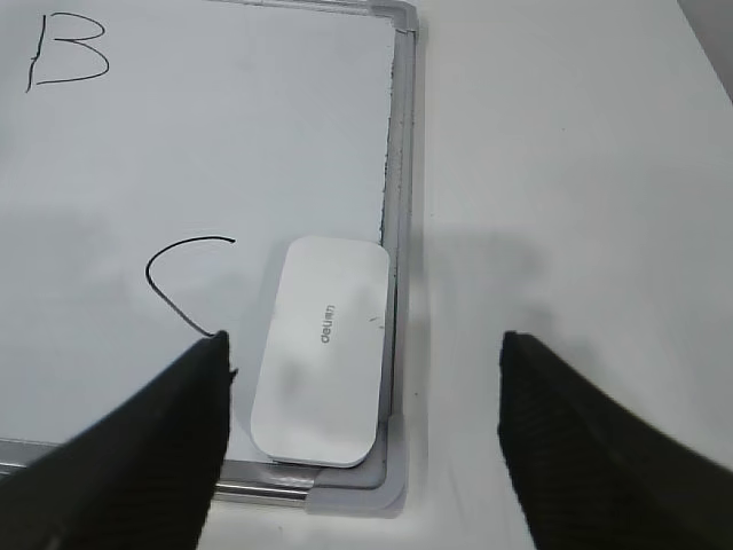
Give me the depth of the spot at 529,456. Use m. roughly 0.10 metres
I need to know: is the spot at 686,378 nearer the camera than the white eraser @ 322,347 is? nope
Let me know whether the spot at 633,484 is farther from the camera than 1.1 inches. yep
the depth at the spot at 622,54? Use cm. roughly 52 centimetres
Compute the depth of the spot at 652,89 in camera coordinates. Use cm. roughly 50 centimetres
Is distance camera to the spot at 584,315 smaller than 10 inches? nope
